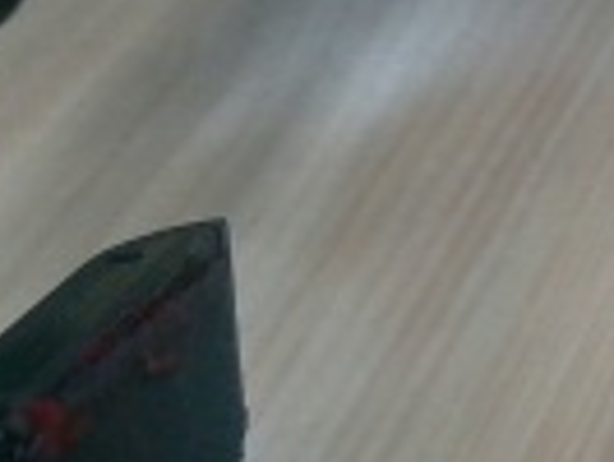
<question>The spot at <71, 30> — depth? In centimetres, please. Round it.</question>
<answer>It's 23 centimetres away.</answer>
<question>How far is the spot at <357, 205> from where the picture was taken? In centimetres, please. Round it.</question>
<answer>It's about 20 centimetres away.</answer>
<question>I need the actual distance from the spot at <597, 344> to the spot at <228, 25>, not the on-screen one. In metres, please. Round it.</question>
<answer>That's roughly 0.10 metres.</answer>
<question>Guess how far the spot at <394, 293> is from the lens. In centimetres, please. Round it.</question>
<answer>The spot at <394, 293> sits about 19 centimetres away.</answer>
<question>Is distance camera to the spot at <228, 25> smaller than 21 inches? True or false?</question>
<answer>True</answer>
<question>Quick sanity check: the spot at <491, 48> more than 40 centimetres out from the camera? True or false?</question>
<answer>False</answer>
